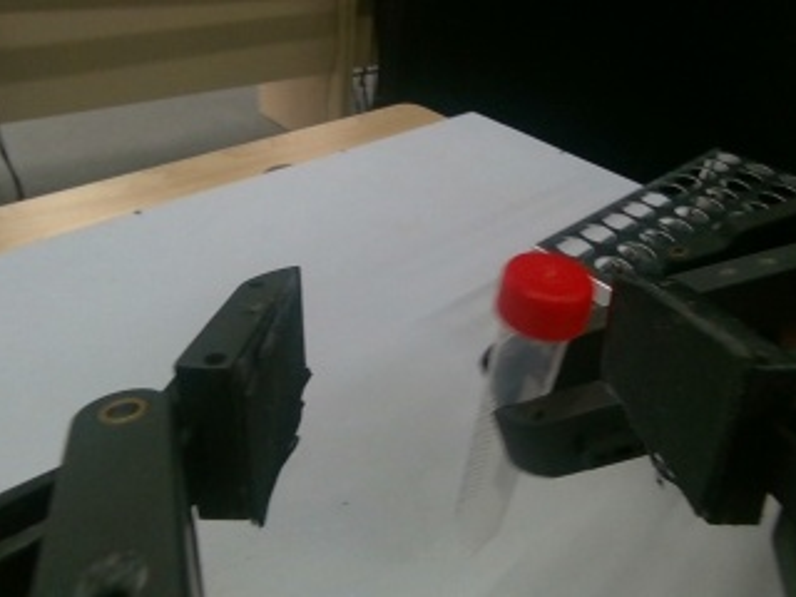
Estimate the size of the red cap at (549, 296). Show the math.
Real size ≈ 2.0 cm
Edges: (498, 296), (590, 296)
Size in pixels = 590 − 498 = 92 px
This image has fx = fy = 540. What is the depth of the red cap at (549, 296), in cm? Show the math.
Depth = focal length × real size ÷ size in pixels = 540 × 2.0 ÷ 92 = 11.7 cm
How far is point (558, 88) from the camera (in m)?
1.113
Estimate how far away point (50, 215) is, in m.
0.424
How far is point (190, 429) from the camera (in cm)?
7.4
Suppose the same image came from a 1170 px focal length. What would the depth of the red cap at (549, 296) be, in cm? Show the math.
Depth = focal length × real size ÷ size in pixels = 1170 × 2.0 ÷ 92 = 25.4 cm
